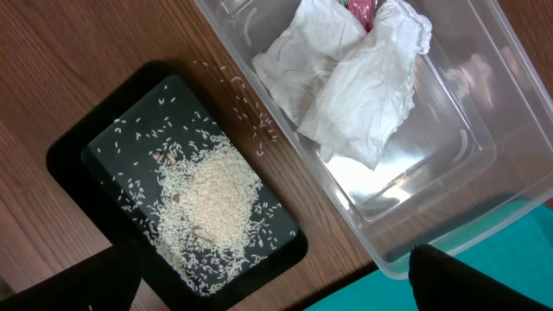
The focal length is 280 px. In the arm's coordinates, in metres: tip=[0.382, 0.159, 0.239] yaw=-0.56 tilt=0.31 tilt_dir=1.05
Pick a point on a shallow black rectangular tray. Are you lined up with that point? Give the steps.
Shallow black rectangular tray: at (81, 165)
Where the gripper would land: (279, 155)
Error right in the image ~ -0.242 m
Error up in the image ~ -0.016 m
Image right, in the arm's axes = (cos(yaw), sin(yaw)) = (cos(-0.56), sin(-0.56)) = (0.847, -0.531)
Image up, in the arm's axes = (-sin(yaw), cos(yaw)) = (0.531, 0.847)
Move = error right * image right + error up * image up = -0.242 * (0.847, -0.531) + (-0.016) * (0.531, 0.847) = (-0.213, 0.115) m
New position = tip + move = (0.382, 0.159) + (-0.213, 0.115) = (0.169, 0.274) m
Distance to move = sqrt((-0.213)**2 + 0.115**2) = 0.242 m
Lined up (within 0.02 m)? 0.242 >= 0.02, so no
